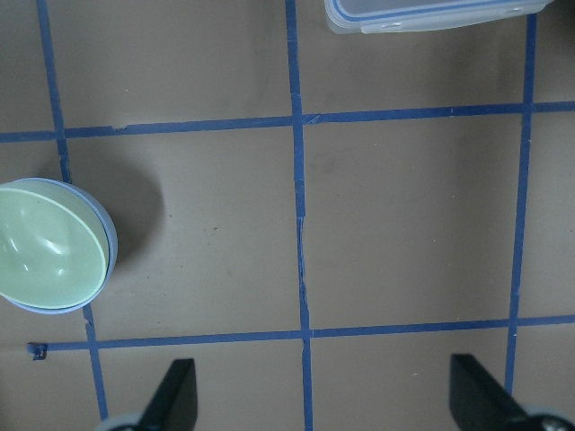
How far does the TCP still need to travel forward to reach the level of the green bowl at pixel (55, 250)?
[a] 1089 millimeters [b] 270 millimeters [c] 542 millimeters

[b]

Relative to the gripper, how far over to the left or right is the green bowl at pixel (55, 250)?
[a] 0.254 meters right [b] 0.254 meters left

[b]

